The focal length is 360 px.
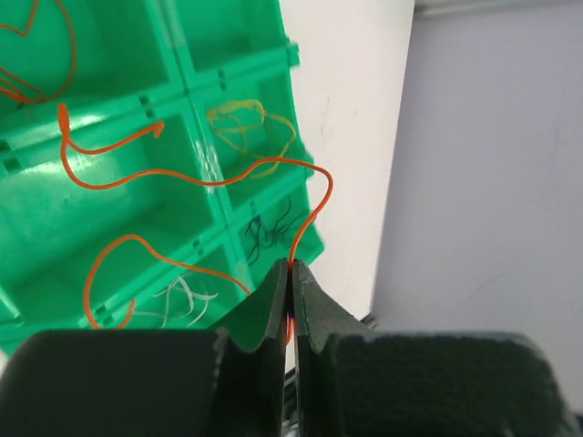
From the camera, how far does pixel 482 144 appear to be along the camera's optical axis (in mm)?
722

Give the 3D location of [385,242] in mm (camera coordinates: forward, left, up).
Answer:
(878, -226, -45)

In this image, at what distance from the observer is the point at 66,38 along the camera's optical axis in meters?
0.261

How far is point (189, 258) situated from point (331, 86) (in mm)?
374

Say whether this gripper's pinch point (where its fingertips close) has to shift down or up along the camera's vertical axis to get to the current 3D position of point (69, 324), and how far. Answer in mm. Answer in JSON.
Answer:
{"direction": "down", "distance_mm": 51}

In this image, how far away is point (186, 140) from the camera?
10.91 inches

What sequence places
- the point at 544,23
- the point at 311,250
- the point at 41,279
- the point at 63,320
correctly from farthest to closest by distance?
the point at 544,23 > the point at 311,250 > the point at 41,279 > the point at 63,320

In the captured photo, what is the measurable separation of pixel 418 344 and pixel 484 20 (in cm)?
85.7

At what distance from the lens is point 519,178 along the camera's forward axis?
690mm

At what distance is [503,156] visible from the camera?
2.306 feet

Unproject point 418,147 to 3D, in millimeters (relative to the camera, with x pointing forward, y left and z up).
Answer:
(800, -280, 171)

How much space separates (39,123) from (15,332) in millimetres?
144

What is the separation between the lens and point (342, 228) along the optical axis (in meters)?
0.669

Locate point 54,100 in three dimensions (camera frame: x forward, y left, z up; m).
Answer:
(0.253, 0.172, 0.089)

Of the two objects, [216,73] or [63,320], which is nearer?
[63,320]

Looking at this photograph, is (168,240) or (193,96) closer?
(193,96)

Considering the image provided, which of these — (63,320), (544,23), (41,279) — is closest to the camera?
(63,320)

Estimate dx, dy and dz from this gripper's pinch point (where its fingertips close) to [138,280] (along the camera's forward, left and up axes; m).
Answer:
(0.123, 0.117, -0.026)

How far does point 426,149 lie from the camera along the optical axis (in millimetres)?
791

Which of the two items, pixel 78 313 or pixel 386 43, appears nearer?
pixel 78 313

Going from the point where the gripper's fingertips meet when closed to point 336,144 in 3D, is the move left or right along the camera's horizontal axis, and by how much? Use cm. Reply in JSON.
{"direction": "right", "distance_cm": 7.3}

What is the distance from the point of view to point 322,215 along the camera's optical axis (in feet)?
1.987

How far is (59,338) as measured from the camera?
0.109 ft

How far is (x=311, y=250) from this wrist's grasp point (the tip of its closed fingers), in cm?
33.2

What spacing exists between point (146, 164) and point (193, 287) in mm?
139

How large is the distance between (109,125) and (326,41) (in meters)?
0.389

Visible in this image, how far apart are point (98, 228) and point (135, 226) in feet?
0.098
